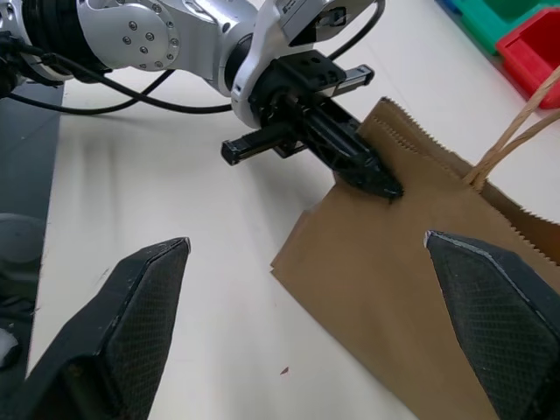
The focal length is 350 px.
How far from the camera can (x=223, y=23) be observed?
21.7 cm

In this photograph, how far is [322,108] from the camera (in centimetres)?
21.2

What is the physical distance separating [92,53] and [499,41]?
0.523 m

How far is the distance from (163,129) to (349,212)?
20.0cm

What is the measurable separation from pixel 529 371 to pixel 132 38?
0.259 metres

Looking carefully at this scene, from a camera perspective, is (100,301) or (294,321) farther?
(294,321)

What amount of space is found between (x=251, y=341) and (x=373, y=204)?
126 millimetres

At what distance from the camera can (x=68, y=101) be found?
1.052ft

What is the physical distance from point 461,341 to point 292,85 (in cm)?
15.8

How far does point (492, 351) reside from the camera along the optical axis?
0.073m

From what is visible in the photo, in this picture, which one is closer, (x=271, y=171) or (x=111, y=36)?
(x=111, y=36)

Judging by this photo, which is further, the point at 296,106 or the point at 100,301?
the point at 296,106

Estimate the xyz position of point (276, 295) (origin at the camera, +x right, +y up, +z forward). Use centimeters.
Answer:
(0.1, -6.4, 26.0)

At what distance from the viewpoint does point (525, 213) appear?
0.147 meters

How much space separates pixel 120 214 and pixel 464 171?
9.52 inches

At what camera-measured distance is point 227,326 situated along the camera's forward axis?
24.2cm

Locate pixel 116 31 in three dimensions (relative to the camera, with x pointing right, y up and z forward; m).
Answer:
(-0.104, 0.116, 0.223)

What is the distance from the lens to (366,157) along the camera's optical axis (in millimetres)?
192

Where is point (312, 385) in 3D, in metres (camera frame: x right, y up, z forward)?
(0.025, -0.119, 0.232)

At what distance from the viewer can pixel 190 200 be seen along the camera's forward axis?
29.0 centimetres

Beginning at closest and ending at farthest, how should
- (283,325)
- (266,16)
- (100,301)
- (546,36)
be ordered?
1. (100,301)
2. (266,16)
3. (283,325)
4. (546,36)

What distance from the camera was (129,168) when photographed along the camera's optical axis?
296 millimetres

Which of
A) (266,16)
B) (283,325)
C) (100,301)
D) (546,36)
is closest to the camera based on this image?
(100,301)
